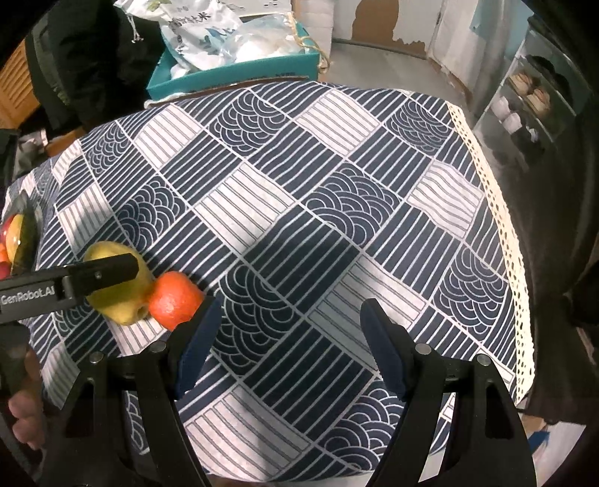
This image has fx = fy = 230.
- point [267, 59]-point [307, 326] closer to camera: Point [307, 326]
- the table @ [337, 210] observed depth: 8 inches
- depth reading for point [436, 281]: 7 inches
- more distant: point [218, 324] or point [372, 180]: Point [372, 180]
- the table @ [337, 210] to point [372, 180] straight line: 2 inches
